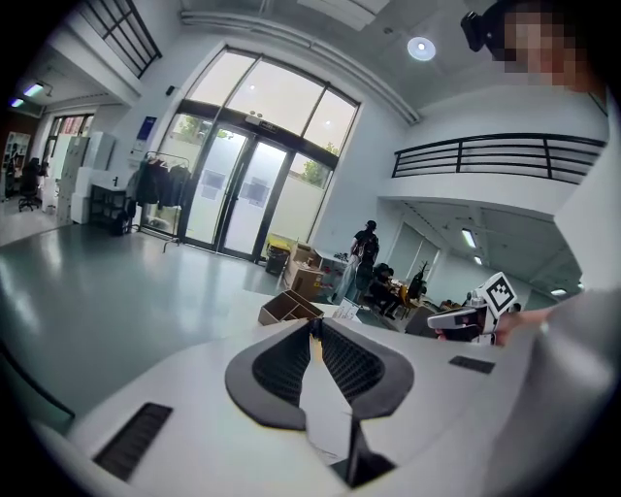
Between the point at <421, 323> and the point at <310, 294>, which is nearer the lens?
The point at <421, 323>.

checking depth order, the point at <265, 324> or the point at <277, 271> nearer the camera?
The point at <265, 324>.

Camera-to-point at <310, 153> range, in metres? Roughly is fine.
About 2.8 metres.

